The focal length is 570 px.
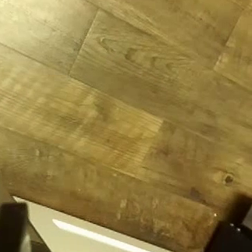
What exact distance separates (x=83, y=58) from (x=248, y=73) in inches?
17.56

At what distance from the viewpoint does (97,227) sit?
1.384m

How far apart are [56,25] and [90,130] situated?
0.837ft

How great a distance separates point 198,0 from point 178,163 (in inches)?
15.74

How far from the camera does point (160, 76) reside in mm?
1381

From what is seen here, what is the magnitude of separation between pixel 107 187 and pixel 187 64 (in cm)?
35.4

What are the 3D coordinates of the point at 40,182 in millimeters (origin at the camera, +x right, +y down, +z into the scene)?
(-200, 132, 1323)

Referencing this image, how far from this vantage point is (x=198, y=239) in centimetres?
157.0

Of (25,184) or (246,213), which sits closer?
(25,184)

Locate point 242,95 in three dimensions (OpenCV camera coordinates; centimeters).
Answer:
(29.2, -7.7, 149.1)

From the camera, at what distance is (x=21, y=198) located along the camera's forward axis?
130.5 centimetres

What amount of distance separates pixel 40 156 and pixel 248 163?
583 mm

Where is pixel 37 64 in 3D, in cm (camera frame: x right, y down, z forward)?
(-19.4, -13.1, 124.4)

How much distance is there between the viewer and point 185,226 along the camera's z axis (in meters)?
1.540

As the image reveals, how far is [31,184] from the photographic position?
1.314 metres

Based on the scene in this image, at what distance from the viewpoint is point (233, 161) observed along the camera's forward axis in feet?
5.056

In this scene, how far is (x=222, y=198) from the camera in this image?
5.131 ft

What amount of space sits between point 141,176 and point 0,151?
37.2 centimetres

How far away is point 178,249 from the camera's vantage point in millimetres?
1554
